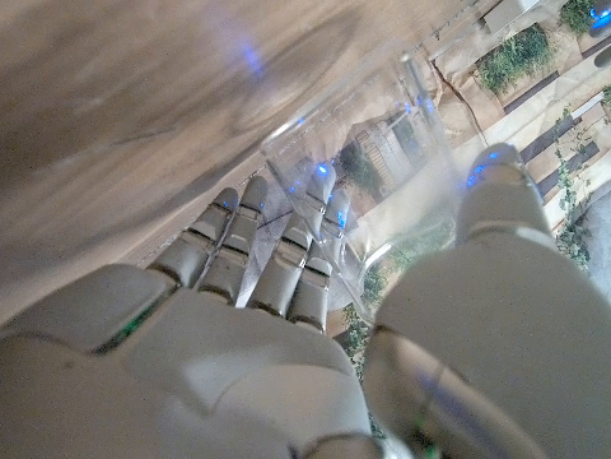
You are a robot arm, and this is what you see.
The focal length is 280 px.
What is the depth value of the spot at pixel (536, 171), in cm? The depth is 67.2 cm.
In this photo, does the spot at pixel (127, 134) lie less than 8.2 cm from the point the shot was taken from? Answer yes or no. yes
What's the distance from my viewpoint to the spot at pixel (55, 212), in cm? Looks like 7.1 cm.
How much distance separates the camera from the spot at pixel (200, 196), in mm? Approximately 185 mm.
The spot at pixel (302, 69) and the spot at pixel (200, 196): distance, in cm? Approximately 10.6 cm.
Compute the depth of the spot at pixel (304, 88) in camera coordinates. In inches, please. Its depth is about 5.5 in.
